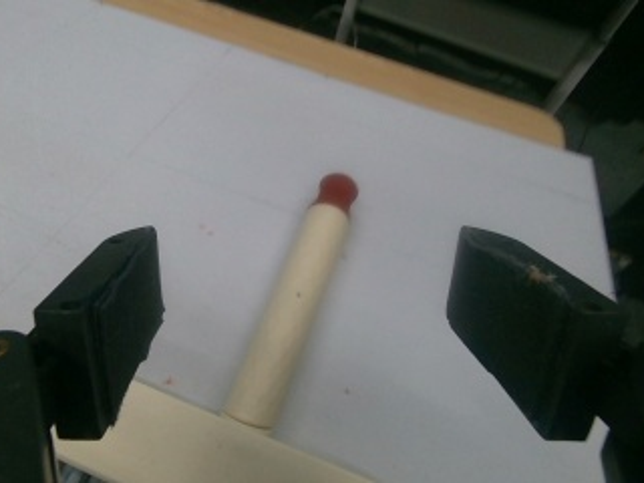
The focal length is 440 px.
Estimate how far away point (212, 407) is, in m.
0.172
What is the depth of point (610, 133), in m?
1.459
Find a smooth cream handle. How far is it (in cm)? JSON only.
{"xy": [258, 393], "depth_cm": 17.6}
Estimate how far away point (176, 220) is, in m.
0.228
